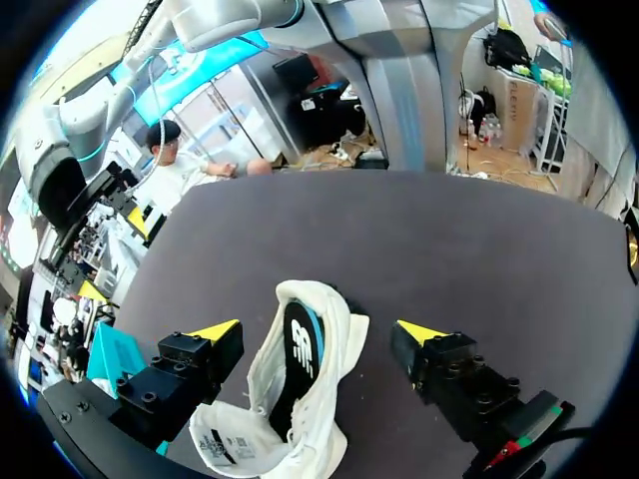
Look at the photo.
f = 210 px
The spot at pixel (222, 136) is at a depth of 247 centimetres.
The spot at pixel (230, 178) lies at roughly 121 centimetres from the camera.
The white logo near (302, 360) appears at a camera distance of 19 centimetres.
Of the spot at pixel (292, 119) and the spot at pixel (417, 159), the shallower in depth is the spot at pixel (417, 159).
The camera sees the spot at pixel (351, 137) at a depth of 193 centimetres.
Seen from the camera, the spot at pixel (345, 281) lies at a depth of 30 centimetres.
